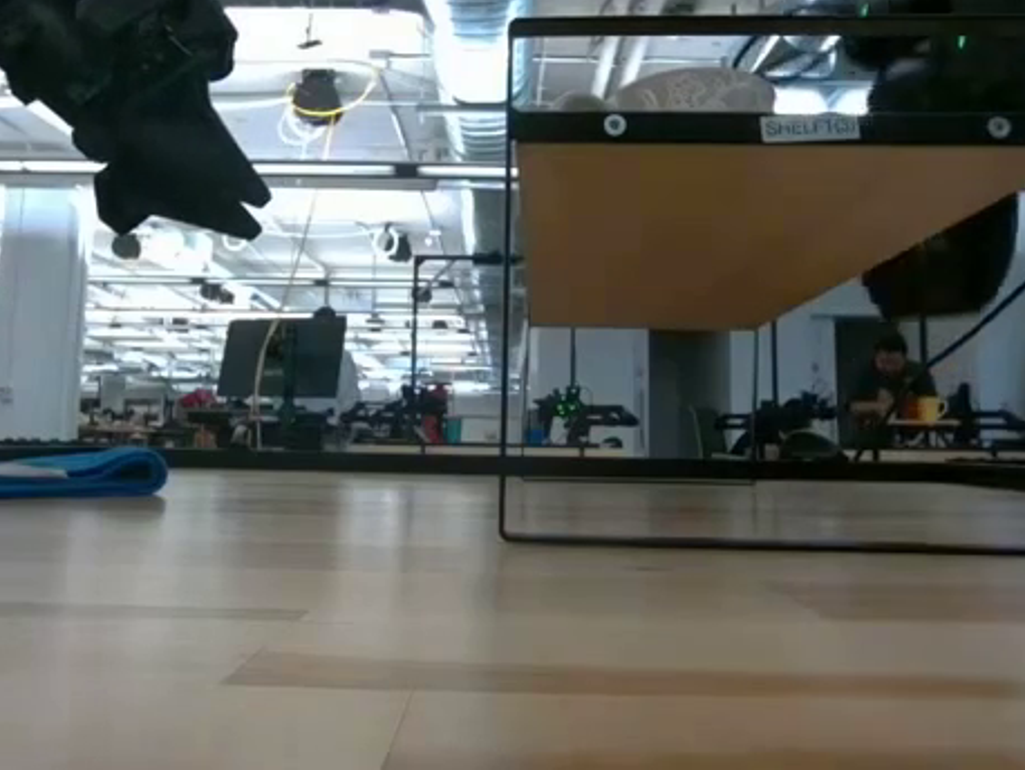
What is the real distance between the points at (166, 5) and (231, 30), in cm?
10.5
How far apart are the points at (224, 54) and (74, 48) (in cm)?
12.9
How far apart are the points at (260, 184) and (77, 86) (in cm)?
9.8
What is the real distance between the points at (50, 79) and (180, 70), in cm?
7.1
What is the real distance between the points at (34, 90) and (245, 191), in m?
0.119
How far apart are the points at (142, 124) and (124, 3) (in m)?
0.059
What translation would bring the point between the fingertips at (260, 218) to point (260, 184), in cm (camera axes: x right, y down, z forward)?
0.6, -1.4, -1.9
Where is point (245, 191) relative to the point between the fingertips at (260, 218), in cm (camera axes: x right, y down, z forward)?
0.0, -0.9, -2.4
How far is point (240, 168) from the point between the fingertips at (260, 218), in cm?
3.3
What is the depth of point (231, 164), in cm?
38.6
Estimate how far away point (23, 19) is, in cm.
36.5
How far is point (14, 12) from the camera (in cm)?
36.5
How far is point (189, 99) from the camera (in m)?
0.378
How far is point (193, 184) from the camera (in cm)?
42.5
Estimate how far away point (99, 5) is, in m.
0.312
